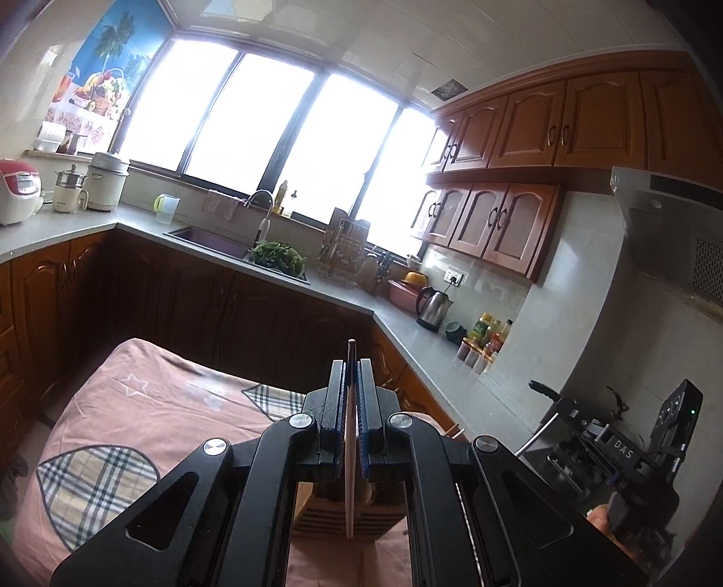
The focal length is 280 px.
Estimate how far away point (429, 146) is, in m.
1.741
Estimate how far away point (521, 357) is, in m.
0.881
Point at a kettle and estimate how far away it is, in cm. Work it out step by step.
Position in the image: (438, 302)
Endpoints: (416, 299), (445, 314)
Apparent span = √((445 − 416)² + (314 − 299)²) = 33 px
Real span ≈ 19.3 cm
Depth = focal length × real span / apparent span = 280 × 19.3 / 33 = 163.8 cm
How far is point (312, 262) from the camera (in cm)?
174.6
